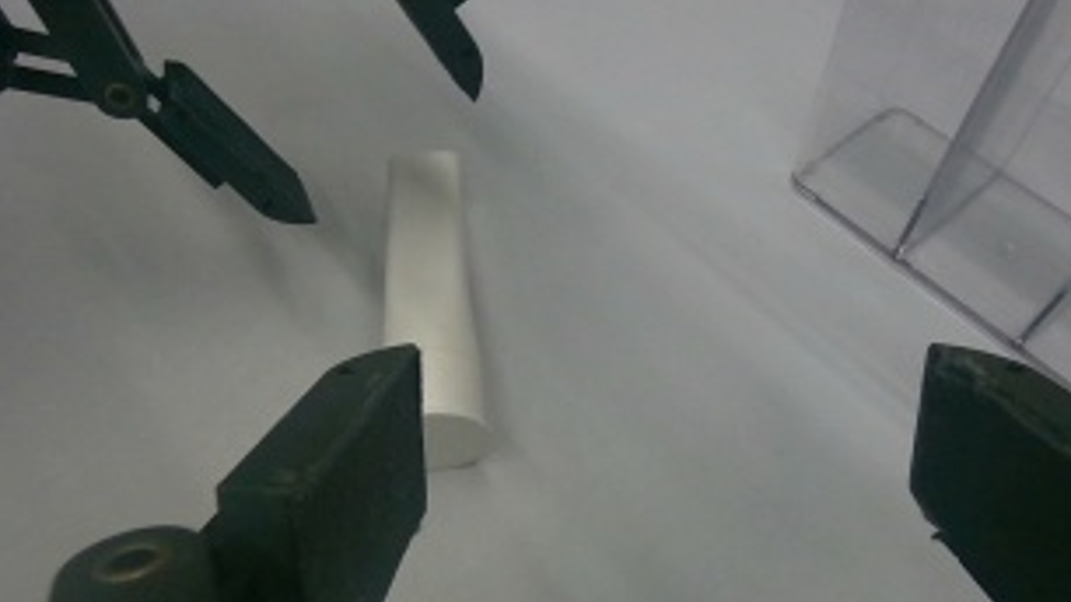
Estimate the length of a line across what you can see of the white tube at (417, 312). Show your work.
Real size ≈ 2.0 cm
Endpoints: (386, 316), (470, 306)
Size in pixels = √((470 - 386)² + (316 - 306)²) = 85 px
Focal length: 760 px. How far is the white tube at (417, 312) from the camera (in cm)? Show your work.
Depth = focal length × real size / size in pixels = 760 × 2.0 / 85 = 17.9 cm
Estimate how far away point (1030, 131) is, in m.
0.168
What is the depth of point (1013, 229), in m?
0.186
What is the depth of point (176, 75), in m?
0.166
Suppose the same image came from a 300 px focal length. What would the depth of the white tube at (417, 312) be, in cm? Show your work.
Depth = focal length × real size / size in pixels = 300 × 2.0 / 85 = 7.1 cm
